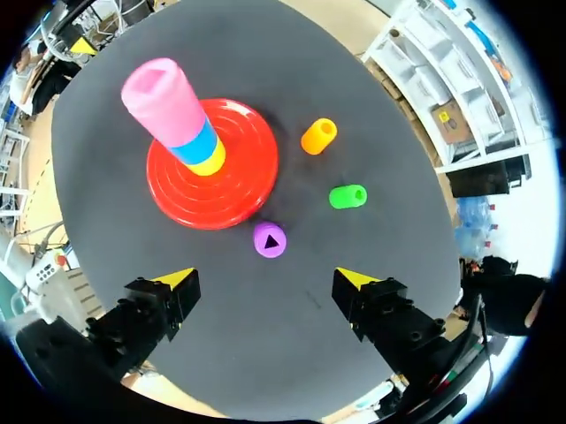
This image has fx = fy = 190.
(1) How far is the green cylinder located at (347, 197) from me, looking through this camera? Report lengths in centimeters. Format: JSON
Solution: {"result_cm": 19.9}
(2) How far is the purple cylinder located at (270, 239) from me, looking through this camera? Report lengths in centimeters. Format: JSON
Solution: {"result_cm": 18.1}
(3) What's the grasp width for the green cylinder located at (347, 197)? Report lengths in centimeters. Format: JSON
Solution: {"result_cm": 2.6}
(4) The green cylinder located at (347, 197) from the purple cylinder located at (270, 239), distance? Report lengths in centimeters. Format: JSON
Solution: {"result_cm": 9.8}
